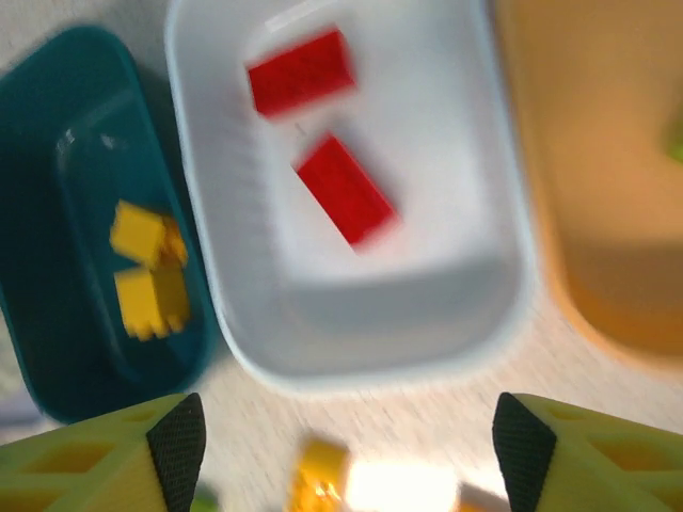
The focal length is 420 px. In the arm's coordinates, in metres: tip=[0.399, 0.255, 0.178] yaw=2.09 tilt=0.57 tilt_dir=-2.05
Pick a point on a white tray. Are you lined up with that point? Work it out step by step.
White tray: pixel (318, 315)
Spot straight below the gripper: (438, 319)
Gap right in the picture: about -0.078 m
Gap up in the picture: about 0.001 m
Picture right, in the arm's axes = (cos(yaw), sin(yaw)) = (cos(2.09), sin(2.09)) = (-0.496, 0.868)
Picture up, in the arm's axes = (-sin(yaw), cos(yaw)) = (-0.868, -0.496)
Move = gap right * picture right + gap up * picture up = -0.078 * (-0.496, 0.868) + 0.001 * (-0.868, -0.496) = (0.038, -0.068) m
New position = tip + move = (0.399, 0.255) + (0.038, -0.068) = (0.437, 0.187) m
Length of the move = sqrt(0.038^2 + (-0.068)^2) = 0.078 m
Lined up (within 0.02 m)? 0.078 >= 0.02, so no
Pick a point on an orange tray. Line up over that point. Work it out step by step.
Orange tray: pixel (593, 66)
Spot straight below the gripper: (438, 319)
Gap right in the picture: about 0.083 m
Gap up in the picture: about 0.137 m
Picture right, in the arm's axes = (cos(yaw), sin(yaw)) = (cos(2.09), sin(2.09)) = (-0.496, 0.868)
Picture up, in the arm's axes = (-sin(yaw), cos(yaw)) = (-0.868, -0.496)
Move = gap right * picture right + gap up * picture up = 0.083 * (-0.496, 0.868) + 0.137 * (-0.868, -0.496) = (-0.160, 0.004) m
New position = tip + move = (0.399, 0.255) + (-0.160, 0.004) = (0.239, 0.259) m
Length of the move = sqrt((-0.160)^2 + 0.004^2) = 0.160 m
Already lined up (within 0.02 m)? 0.160 >= 0.02, so no
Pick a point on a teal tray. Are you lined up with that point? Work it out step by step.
Teal tray: pixel (81, 146)
Spot straight below the gripper: (438, 319)
Gap right in the picture: about -0.285 m
Gap up in the picture: about 0.132 m
Picture right, in the arm's axes = (cos(yaw), sin(yaw)) = (cos(2.09), sin(2.09)) = (-0.496, 0.868)
Picture up, in the arm's axes = (-sin(yaw), cos(yaw)) = (-0.868, -0.496)
Move = gap right * picture right + gap up * picture up = -0.285 * (-0.496, 0.868) + 0.132 * (-0.868, -0.496) = (0.027, -0.313) m
New position = tip + move = (0.399, 0.255) + (0.027, -0.313) = (0.426, -0.058) m
Length of the move = sqrt(0.027^2 + (-0.313)^2) = 0.314 m
Lined up (within 0.02 m)? 0.314 >= 0.02, so no
